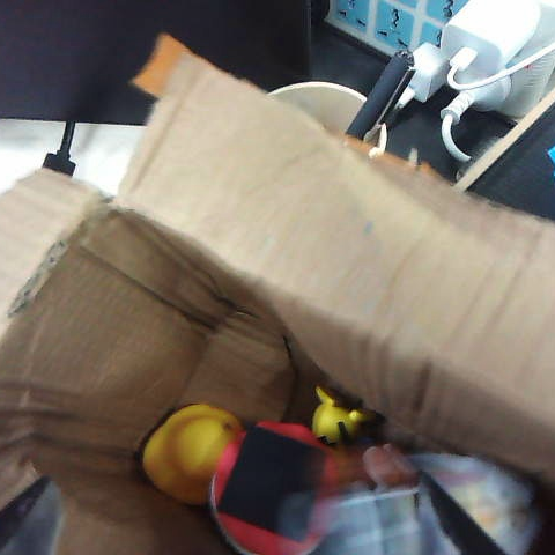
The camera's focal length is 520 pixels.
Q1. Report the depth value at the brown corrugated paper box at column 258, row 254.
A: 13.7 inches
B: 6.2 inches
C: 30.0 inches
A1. B

